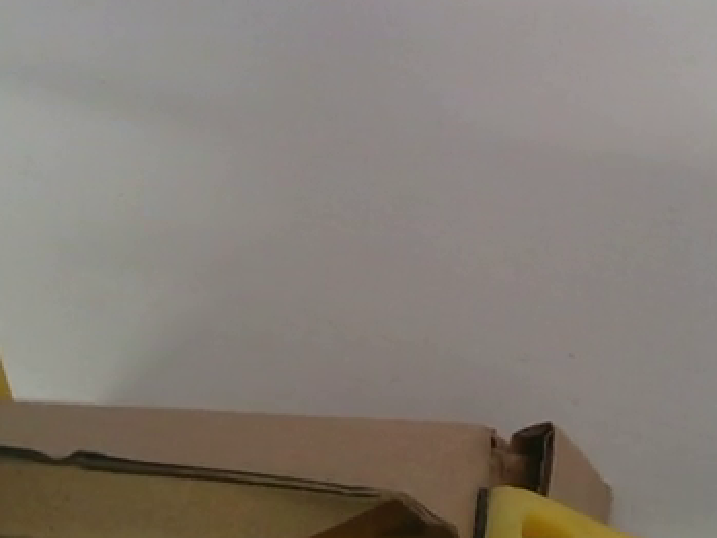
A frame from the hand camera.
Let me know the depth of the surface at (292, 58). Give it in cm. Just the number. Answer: 27.4
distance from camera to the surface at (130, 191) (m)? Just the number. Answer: 0.280
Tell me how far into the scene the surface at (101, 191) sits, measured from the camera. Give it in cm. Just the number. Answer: 28.5
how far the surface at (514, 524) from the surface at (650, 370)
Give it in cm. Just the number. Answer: 13.2
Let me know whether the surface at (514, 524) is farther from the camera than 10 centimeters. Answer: no
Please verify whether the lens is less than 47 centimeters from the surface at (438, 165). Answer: yes
